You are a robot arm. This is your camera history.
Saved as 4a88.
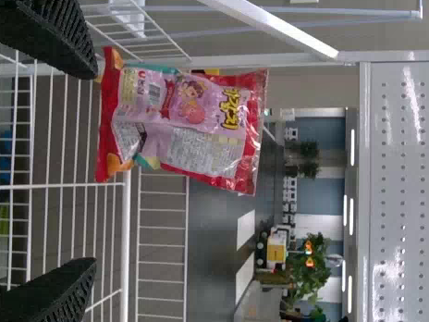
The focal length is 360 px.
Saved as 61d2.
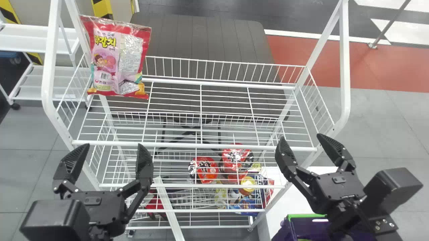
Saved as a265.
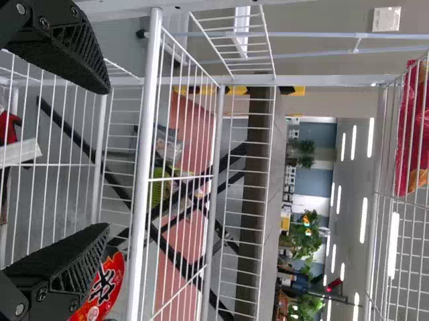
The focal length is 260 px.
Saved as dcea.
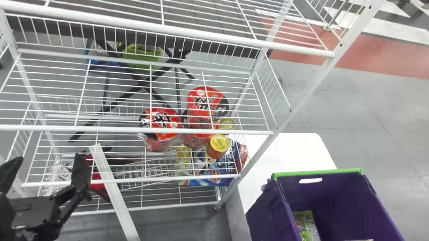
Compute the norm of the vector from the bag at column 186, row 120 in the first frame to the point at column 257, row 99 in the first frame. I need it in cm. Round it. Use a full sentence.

The direct distance between the bag at column 186, row 120 in the first frame and the point at column 257, row 99 in the first frame works out to 11 cm.

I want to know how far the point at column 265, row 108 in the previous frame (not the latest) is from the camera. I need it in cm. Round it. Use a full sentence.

From the lens, the point at column 265, row 108 in the previous frame (not the latest) is about 46 cm away.

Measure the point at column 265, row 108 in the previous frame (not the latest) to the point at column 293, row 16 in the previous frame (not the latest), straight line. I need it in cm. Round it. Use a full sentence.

The point at column 293, row 16 in the previous frame (not the latest) lies at a distance from the point at column 265, row 108 in the previous frame (not the latest) of about 128 cm.

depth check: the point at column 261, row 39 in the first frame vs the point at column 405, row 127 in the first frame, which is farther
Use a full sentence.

Seen from the camera, of the point at column 261, row 39 in the first frame and the point at column 405, row 127 in the first frame the further one is the point at column 261, row 39 in the first frame.

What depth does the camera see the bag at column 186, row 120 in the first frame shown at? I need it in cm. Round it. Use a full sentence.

The camera is separated from the bag at column 186, row 120 in the first frame shown by 47 cm.

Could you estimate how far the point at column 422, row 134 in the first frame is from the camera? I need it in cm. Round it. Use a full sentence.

Relative to the camera, the point at column 422, row 134 in the first frame sits at a depth of 47 cm.

